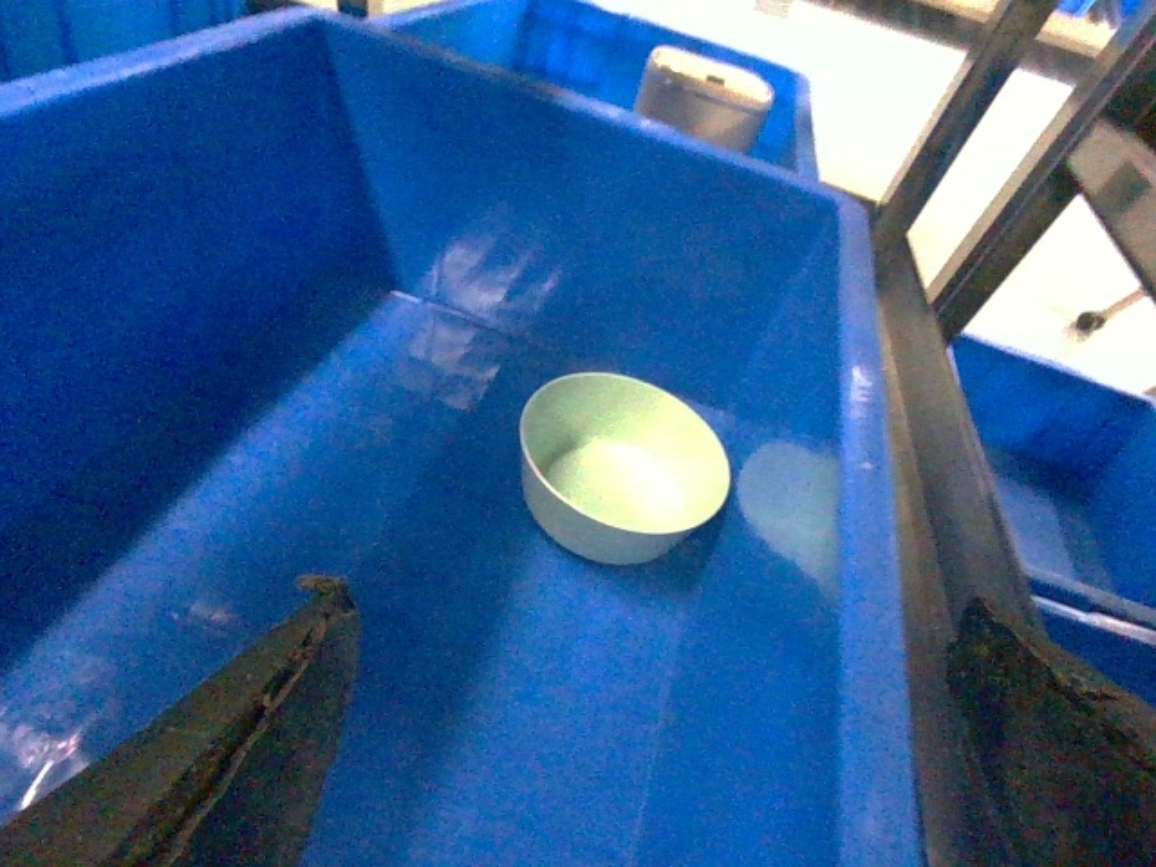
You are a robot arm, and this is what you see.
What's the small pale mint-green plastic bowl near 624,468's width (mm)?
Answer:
The small pale mint-green plastic bowl near 624,468: about 118 mm.
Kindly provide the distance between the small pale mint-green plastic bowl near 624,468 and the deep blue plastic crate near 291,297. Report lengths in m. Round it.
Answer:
They're about 0.25 m apart.
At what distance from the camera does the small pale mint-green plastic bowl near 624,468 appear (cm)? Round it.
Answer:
I'd estimate 45 cm.
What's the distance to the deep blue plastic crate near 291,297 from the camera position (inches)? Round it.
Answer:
19 in, roughly.
